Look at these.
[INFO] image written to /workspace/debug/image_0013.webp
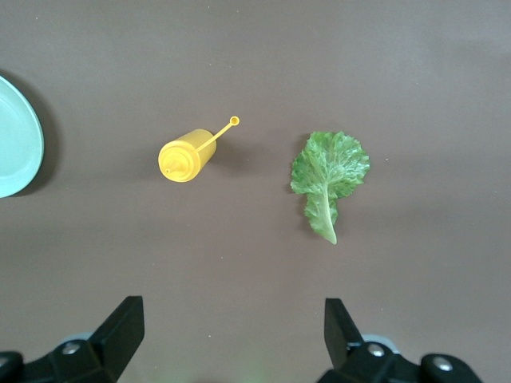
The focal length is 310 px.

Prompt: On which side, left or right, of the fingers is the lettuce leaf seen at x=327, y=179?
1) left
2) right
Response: 2) right

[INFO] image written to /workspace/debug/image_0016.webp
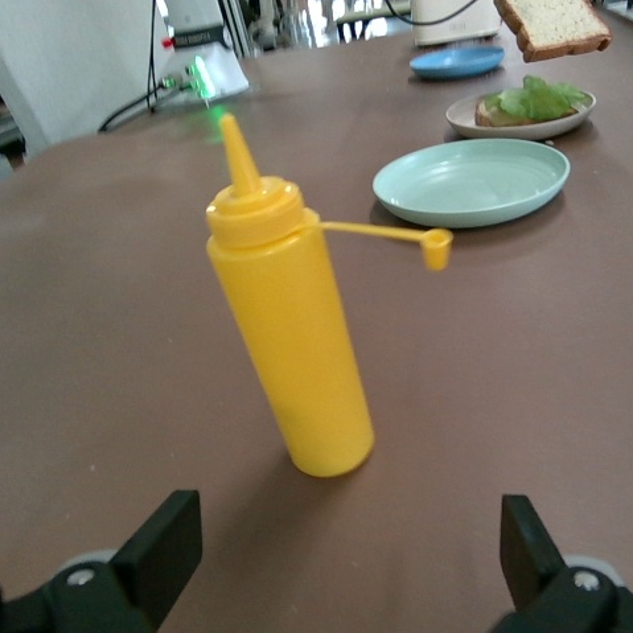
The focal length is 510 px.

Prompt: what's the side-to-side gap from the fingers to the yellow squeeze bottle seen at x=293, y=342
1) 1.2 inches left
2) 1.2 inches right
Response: 1) 1.2 inches left

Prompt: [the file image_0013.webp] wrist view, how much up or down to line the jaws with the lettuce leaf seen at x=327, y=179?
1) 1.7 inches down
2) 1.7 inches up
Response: 2) 1.7 inches up

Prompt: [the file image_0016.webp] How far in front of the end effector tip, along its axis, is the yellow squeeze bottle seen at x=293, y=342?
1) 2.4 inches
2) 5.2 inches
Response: 1) 2.4 inches

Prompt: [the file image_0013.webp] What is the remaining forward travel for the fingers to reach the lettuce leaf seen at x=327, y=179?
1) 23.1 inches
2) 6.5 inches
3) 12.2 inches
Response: 3) 12.2 inches

